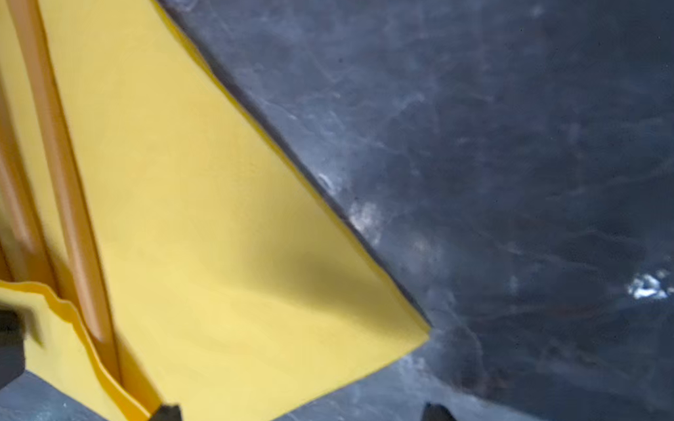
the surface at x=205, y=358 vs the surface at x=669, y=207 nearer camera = surface at x=669, y=207
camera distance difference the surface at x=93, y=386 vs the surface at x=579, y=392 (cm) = 5.9
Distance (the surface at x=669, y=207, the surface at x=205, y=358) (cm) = 11.9
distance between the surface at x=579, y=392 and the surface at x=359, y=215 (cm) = 5.7
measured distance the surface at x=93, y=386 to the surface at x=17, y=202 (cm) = 6.8
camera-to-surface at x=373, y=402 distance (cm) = 12.1
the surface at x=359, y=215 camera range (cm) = 10.0
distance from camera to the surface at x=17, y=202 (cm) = 13.7
